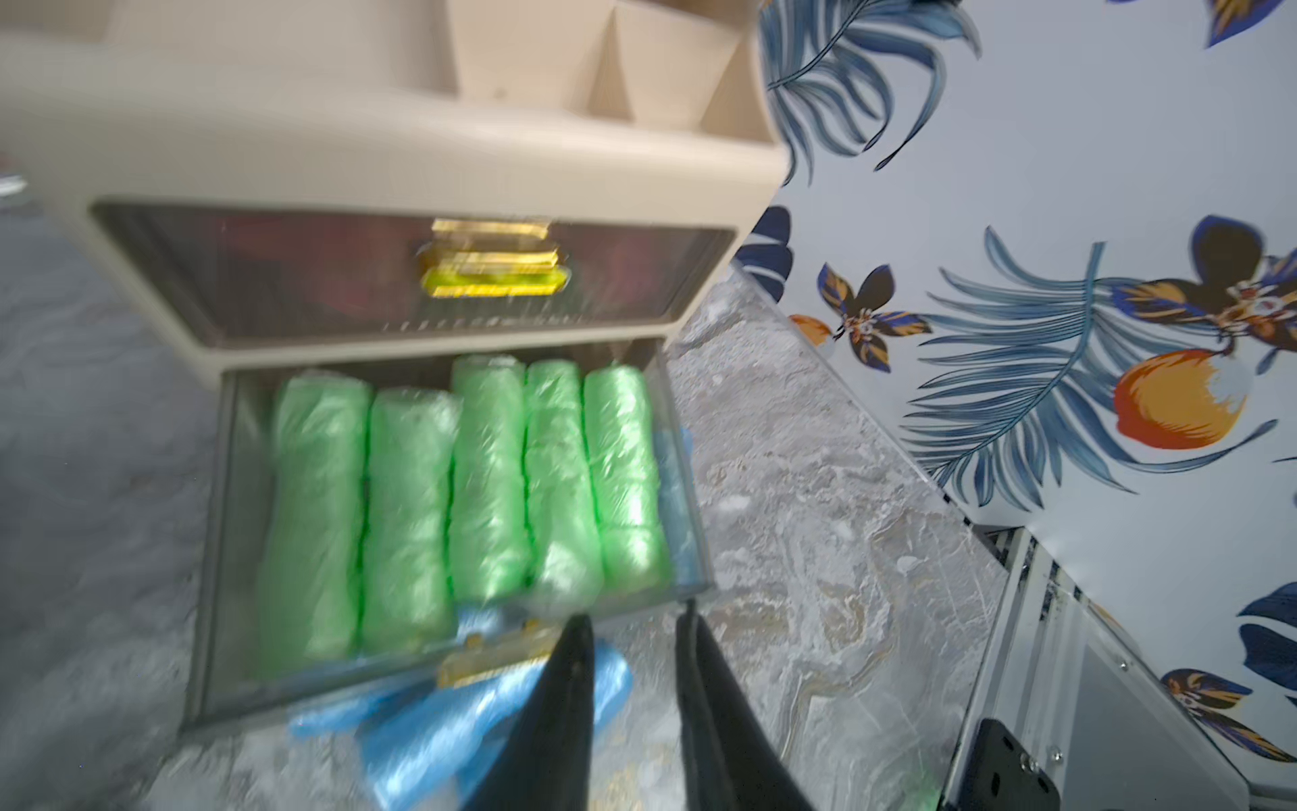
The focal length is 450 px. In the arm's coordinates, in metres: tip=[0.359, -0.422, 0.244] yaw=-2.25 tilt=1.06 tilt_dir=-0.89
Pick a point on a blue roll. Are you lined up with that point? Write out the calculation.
Blue roll: at (450, 730)
Where the gripper would land if it went straight down: (516, 669)
Gap right in the image: about -0.030 m
Gap up in the image: about -0.025 m
Image right, in the arm's axes = (cos(yaw), sin(yaw)) = (cos(-2.25), sin(-2.25)) = (-0.628, -0.778)
Image up, in the arm's axes = (-sin(yaw), cos(yaw)) = (0.778, -0.628)
Move = gap right * image right + gap up * image up = -0.030 * (-0.628, -0.778) + (-0.025) * (0.778, -0.628) = (-0.001, 0.039) m
Target = tip + move = (0.359, -0.422) + (-0.001, 0.039) = (0.358, -0.383) m
Distance to move = sqrt((-0.001)^2 + 0.039^2) = 0.039 m
Lined up (within 0.02 m)? 0.039 >= 0.02, so no
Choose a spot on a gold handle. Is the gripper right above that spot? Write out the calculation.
Gold handle: at (492, 271)
Where the gripper would land if it went straight down: (516, 669)
Gap right in the image: about -0.045 m
Gap up in the image: about 0.106 m
Image right, in the arm's axes = (cos(yaw), sin(yaw)) = (cos(-2.25), sin(-2.25)) = (-0.628, -0.778)
Image up, in the arm's axes = (-sin(yaw), cos(yaw)) = (0.778, -0.628)
Move = gap right * image right + gap up * image up = -0.045 * (-0.628, -0.778) + 0.106 * (0.778, -0.628) = (0.111, -0.032) m
Target = tip + move = (0.359, -0.422) + (0.111, -0.032) = (0.470, -0.454) m
Distance to move = sqrt(0.111^2 + (-0.032)^2) = 0.116 m
Lined up (within 0.02 m)? 0.116 >= 0.02, so no
